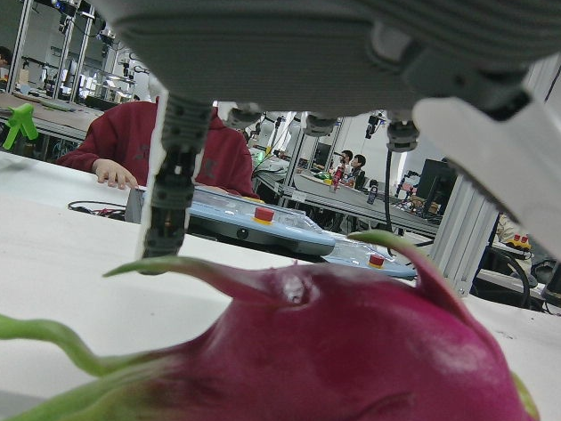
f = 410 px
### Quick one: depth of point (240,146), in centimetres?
approx. 150.0 centimetres

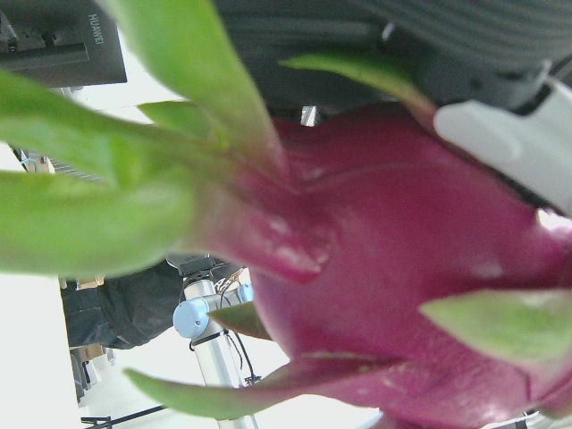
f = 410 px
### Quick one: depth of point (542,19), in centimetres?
approx. 6.5 centimetres

